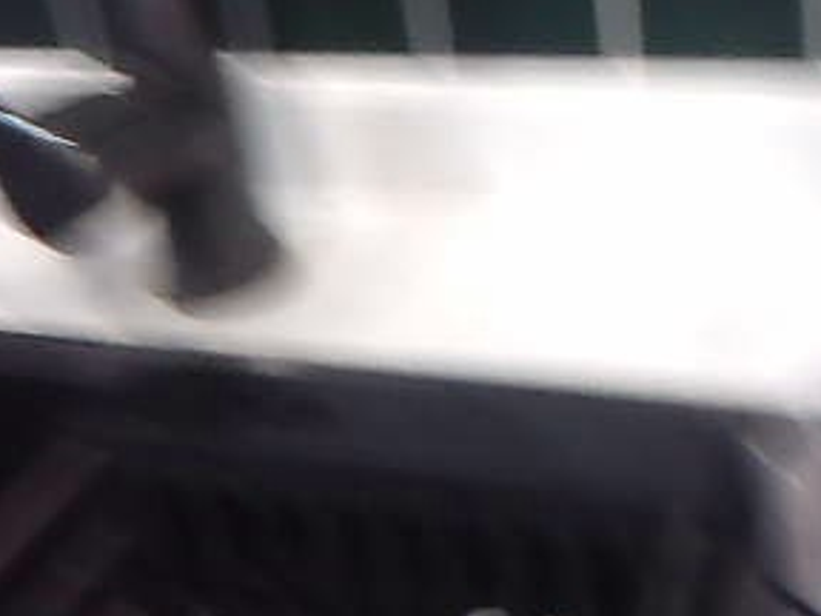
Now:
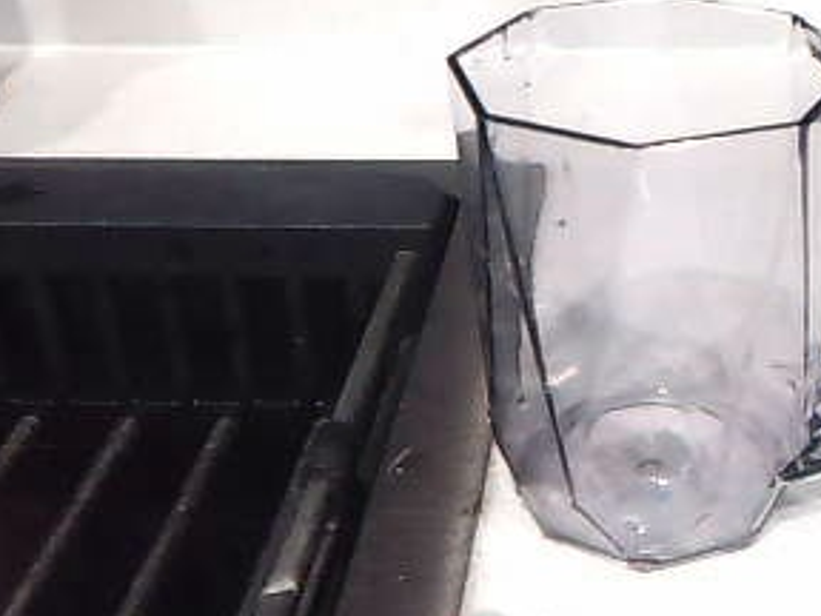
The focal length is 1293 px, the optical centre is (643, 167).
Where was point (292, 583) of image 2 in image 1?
out of view
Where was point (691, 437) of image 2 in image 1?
out of view
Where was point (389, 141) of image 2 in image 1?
[673, 351]
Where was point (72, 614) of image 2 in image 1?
out of view
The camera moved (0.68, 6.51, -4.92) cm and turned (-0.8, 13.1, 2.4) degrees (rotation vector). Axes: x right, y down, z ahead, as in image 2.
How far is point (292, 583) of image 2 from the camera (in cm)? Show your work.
In image 1: out of view, so can't triangulate
Depth by eye ≈ 27.6 cm
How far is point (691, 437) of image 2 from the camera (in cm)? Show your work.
In image 1: out of view, so can't triangulate
Depth by eye ≈ 25.8 cm
